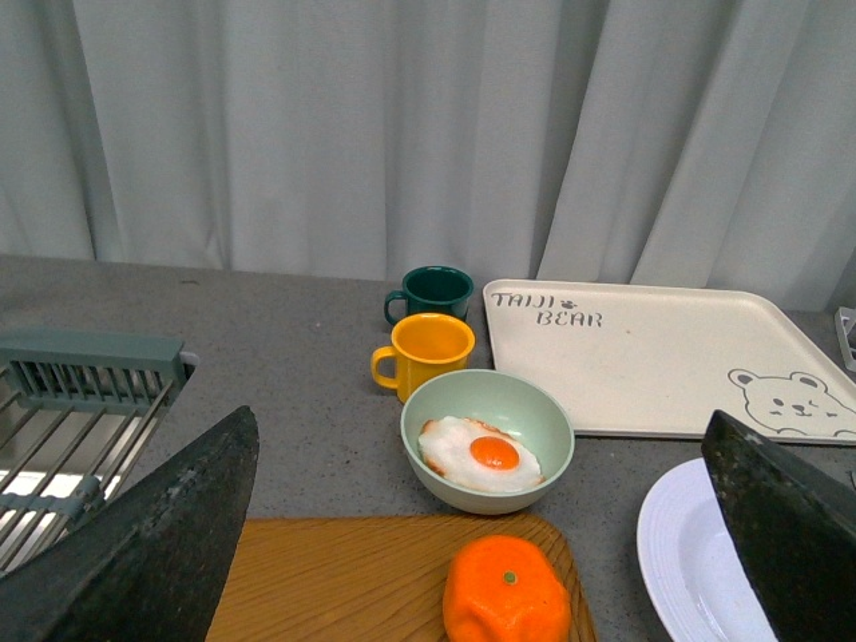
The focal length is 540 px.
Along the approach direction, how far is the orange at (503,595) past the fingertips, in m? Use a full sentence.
The approach-axis offset between the TCP and the orange at (503,595) is 0.097 m.
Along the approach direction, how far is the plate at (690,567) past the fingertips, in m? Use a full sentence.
The approach-axis offset between the TCP and the plate at (690,567) is 0.153 m.
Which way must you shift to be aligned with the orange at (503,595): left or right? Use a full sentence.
Relative to my fingers, the orange at (503,595) is on my right.
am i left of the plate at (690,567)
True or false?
true
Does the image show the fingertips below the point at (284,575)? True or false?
False.
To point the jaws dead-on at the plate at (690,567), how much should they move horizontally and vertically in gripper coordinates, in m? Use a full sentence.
Aligning the claw with the plate at (690,567) in the gripper frame takes 0.171 m to the right and 0.256 m down.
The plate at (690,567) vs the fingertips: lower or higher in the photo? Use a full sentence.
The plate at (690,567) is lower in the photo.
